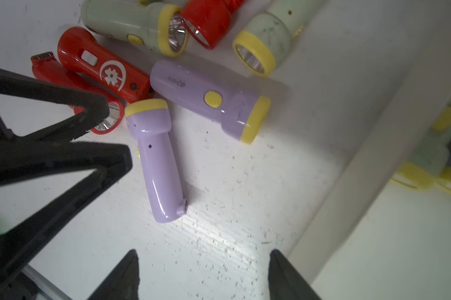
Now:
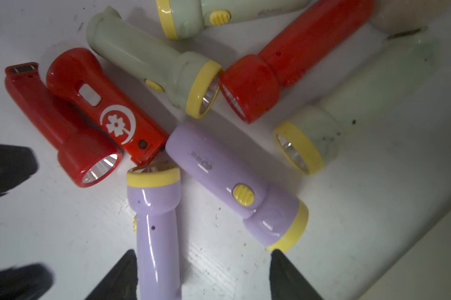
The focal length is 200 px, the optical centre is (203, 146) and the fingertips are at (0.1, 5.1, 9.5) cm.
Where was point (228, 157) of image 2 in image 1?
[198, 75]
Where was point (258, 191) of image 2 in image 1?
[224, 93]
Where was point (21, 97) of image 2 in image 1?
[43, 77]
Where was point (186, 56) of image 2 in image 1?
[150, 5]
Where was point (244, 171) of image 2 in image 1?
[212, 83]
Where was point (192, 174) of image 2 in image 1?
[174, 100]
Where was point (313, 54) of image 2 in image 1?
out of view
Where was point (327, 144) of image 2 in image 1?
[268, 34]
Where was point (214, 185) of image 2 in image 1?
[191, 102]
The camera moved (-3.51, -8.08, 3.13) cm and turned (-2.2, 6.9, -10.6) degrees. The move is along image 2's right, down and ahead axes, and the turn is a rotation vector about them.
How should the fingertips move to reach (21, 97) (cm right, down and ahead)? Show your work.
Match in image 1: (43, 77)
Lens distortion: small
Without the rotation = (43, 77) rotated by (2.2, -6.9, 10.6) degrees = (15, 25)
Parallax in y = 25 - 97 = -72 px
Pixels from centre = 25 - 146 = -121 px
Depth = (focal length * move down - pixels from centre * move ahead) / parallax = (200 * (-8.08) - (-121) * 3.13) / (-72) = (-1616 - (-378.73)) / (-72) = -1237.27 / (-72) = 17.2 cm
Right of the camera: about -15.8 cm
Down from the camera: about -4.0 cm
Offset = (right, down, depth) - fingertips = (-15.8, -4.0, 17.2) - (0.1, 5.1, 9.5) = (-15.9, -9.1, 7.7) cm
Would the fingertips close on that exact spot? no
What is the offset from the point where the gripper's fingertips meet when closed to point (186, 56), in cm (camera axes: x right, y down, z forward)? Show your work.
Match in image 1: (150, 5)
Lens distortion: small
Without the rotation = (150, 5) rotated by (2.2, -6.9, 10.6) degrees = (151, -22)
Parallax in y = -22 - 56 = -78 px
Pixels from centre = -22 - 146 = -168 px
Depth = (focal length * move down - pixels from centre * move ahead) / parallax = (200 * (-8.08) - (-168) * 3.13) / (-78) = (-1616 - (-525.84)) / (-78) = -1090.16 / (-78) = 14.0 cm
Right of the camera: about -1.2 cm
Down from the camera: about -5.9 cm
Offset = (right, down, depth) - fingertips = (-1.2, -5.9, 14.0) - (0.1, 5.1, 9.5) = (-1.3, -11.0, 4.5) cm
Would the fingertips close on that exact spot? no
